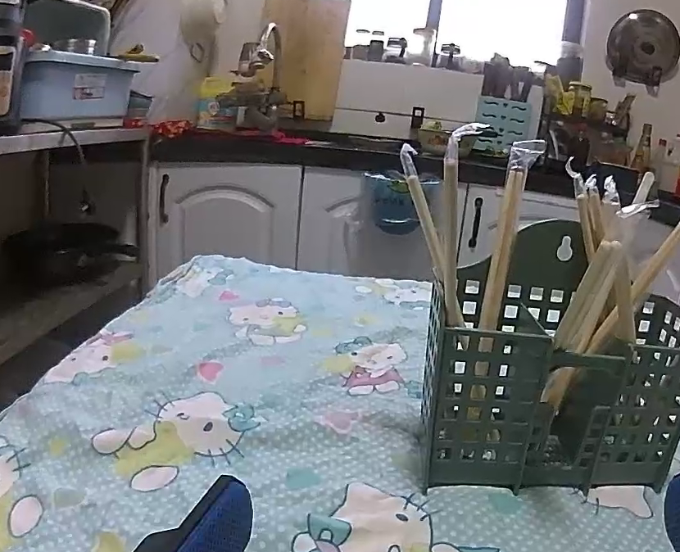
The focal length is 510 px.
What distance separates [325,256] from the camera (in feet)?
4.258

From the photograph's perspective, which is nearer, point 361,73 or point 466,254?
point 466,254

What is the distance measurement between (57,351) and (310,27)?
131.2 centimetres

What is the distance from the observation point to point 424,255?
1.266m

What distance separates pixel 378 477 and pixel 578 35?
188.9cm

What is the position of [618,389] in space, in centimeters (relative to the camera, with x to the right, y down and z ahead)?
(16.1, 6.4, 25.7)

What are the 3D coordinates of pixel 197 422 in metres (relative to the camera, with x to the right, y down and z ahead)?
(-0.105, 0.099, 0.339)

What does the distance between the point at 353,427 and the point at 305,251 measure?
97.3cm

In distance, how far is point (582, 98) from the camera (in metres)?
1.527

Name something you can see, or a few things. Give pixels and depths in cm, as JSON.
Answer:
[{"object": "green lattice utensil holder", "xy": [559, 388], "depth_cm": 26.5}, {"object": "Hello Kitty tablecloth", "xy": [255, 414], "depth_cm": 35.6}]

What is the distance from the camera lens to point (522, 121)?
1.648 m

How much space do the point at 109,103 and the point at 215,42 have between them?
0.736m

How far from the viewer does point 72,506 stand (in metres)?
0.241

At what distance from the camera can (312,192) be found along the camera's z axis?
125.8cm

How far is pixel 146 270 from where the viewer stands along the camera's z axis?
1.323 meters

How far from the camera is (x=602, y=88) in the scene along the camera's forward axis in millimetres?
1589

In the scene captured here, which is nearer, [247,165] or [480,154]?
[247,165]

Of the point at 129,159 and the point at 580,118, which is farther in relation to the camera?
the point at 580,118
